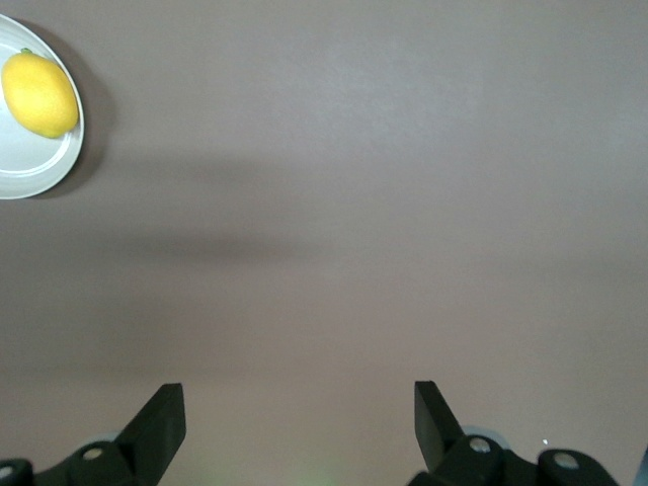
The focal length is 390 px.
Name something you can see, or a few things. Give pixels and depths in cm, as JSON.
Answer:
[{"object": "yellow-orange lemon", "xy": [39, 93], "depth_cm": 39.9}, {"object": "beige-pink plate", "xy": [46, 163], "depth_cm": 45.6}]

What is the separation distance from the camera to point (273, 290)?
536 mm

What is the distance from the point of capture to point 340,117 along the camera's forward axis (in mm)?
476

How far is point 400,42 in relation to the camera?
0.46m

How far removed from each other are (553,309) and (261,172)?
465mm

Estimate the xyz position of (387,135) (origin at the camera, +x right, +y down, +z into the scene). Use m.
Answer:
(0.075, -0.136, 0.486)

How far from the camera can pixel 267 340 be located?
55.7 cm

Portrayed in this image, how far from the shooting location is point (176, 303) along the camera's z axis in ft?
1.74

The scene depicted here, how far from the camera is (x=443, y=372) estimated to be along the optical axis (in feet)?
1.95

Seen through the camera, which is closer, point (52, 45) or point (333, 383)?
point (52, 45)

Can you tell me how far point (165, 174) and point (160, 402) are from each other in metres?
0.40

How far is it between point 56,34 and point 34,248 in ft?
0.84

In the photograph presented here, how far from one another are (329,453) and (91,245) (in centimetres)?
46.8

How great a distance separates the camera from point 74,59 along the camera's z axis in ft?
1.44

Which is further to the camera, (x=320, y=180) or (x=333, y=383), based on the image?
(x=333, y=383)

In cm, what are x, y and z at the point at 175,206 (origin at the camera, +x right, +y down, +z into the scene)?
(-19.0, -4.9, 49.3)

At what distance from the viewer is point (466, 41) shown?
0.46 m

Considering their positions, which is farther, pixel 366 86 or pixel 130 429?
pixel 366 86
